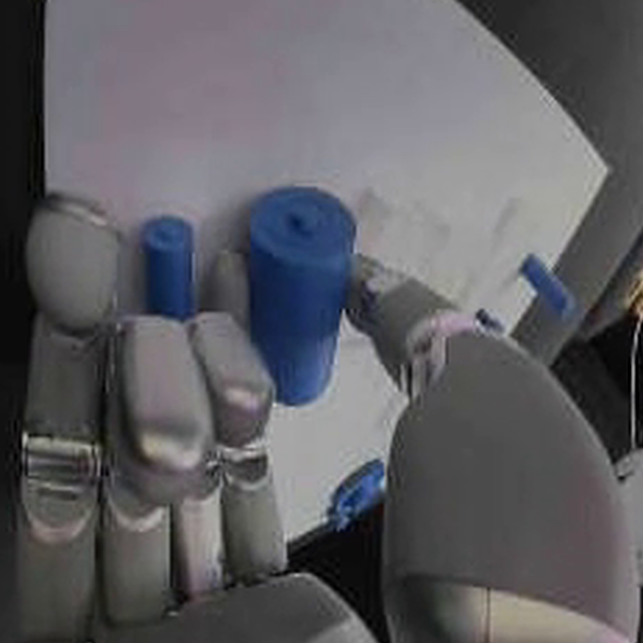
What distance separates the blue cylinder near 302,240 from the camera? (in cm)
10.4 centimetres
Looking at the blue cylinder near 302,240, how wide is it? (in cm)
2.8 centimetres
